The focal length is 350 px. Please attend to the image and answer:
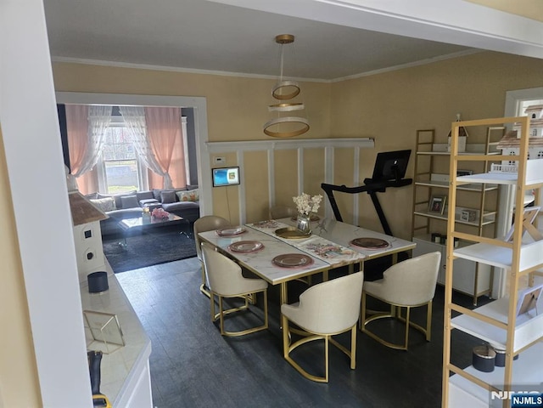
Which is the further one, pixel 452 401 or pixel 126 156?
pixel 126 156

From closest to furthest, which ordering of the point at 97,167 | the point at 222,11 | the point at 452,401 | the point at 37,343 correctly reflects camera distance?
the point at 37,343
the point at 452,401
the point at 222,11
the point at 97,167

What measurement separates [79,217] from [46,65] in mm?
1641

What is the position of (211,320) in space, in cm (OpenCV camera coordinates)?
(-59, 114, 345)

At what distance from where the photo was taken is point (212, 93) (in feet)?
15.4

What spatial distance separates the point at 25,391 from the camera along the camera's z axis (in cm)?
86

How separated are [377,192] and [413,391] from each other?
2.78 meters

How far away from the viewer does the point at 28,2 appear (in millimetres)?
741

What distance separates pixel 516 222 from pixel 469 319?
0.61 metres

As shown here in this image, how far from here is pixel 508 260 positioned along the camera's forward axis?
159 cm

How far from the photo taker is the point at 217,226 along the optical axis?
430 centimetres

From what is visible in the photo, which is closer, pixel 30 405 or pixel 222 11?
pixel 30 405

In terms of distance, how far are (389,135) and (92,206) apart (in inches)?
147

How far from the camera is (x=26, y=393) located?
0.86 m

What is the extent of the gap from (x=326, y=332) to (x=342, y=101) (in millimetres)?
3888

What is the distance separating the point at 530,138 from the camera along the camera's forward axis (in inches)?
63.4

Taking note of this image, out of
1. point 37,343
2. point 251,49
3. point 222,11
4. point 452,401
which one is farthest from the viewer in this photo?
point 251,49

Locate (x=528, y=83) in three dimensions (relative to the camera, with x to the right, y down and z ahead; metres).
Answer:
(2.38, -1.11, 3.24)

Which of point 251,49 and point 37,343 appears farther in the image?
point 251,49

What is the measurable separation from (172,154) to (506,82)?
6938mm

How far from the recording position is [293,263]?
2842mm

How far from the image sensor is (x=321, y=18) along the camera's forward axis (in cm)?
139

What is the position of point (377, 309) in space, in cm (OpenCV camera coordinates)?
(110, 110, 364)
